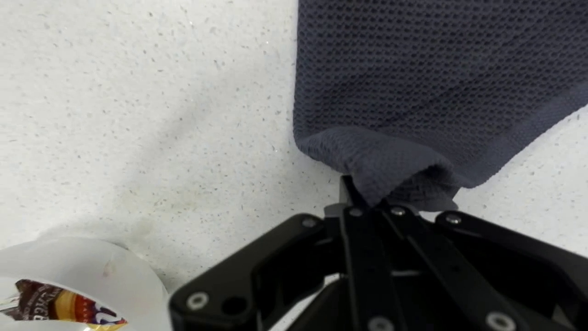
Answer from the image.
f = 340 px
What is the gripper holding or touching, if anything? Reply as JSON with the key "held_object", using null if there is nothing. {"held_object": "dark gray-blue towel"}
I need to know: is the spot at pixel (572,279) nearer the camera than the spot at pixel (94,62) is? yes
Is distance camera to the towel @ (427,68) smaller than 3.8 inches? no
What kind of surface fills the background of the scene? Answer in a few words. A white speckled countertop
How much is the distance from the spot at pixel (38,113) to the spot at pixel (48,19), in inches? Roughly 3.0 inches.
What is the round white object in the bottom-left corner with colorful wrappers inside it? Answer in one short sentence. It is a white container, such as a bowl or cup, holding wrapped snacks.
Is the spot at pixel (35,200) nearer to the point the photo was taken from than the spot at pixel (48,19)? no
